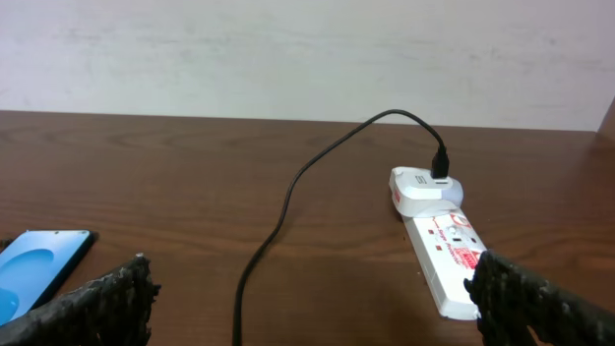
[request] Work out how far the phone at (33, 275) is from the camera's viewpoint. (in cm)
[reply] approx. 28.1cm
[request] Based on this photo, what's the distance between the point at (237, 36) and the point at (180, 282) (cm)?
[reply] approx. 41.5cm
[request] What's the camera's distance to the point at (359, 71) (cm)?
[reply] approx. 57.2cm
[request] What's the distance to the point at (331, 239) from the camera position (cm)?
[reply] approx. 34.2cm
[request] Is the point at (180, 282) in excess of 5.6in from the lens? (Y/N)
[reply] Y
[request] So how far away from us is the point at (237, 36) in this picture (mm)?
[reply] approx. 539mm
